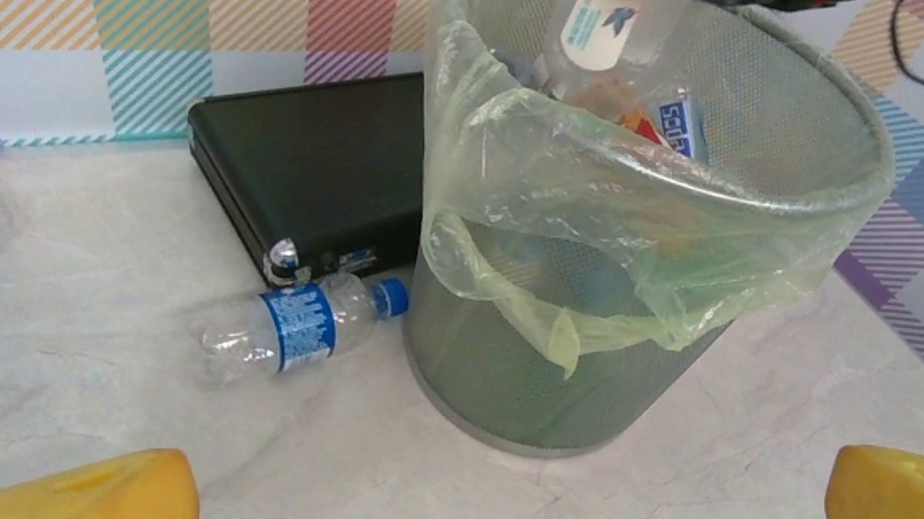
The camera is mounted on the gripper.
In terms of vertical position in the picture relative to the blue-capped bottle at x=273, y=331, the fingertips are further down.
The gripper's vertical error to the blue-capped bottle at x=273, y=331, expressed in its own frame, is 16.7 cm down.
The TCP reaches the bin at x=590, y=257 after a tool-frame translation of 3.8 cm right, 5.9 cm down and 18.7 cm forward.
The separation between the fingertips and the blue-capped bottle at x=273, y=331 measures 36.8 cm.
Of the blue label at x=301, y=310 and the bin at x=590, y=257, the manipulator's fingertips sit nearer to the bin.
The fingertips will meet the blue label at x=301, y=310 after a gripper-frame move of 14.1 cm left, 16.0 cm down and 30.4 cm forward.
